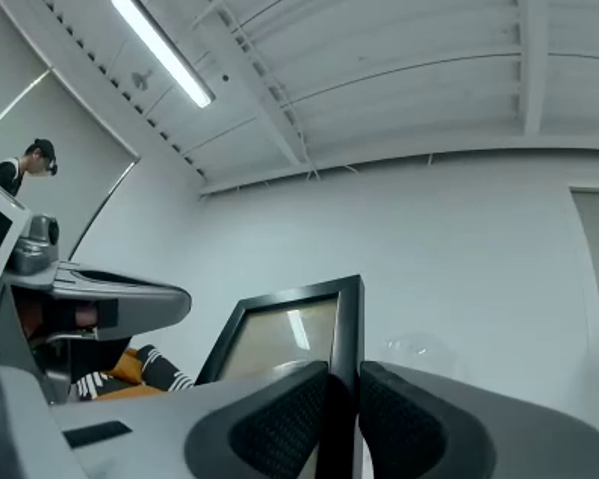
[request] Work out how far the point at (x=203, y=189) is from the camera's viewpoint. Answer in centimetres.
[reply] It's roughly 352.6 centimetres from the lens.
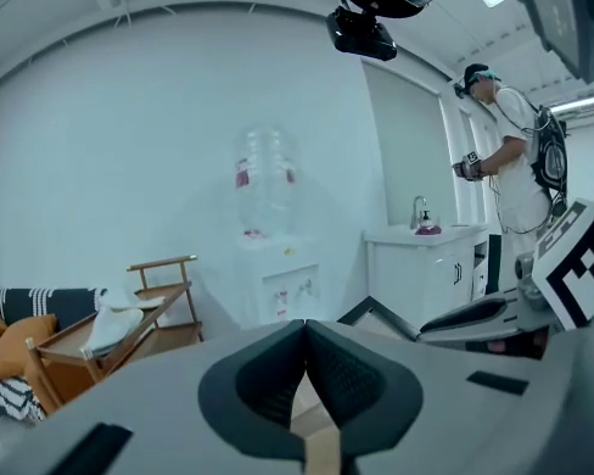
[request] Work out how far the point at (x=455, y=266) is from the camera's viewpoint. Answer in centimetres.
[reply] It's roughly 89.6 centimetres from the lens.
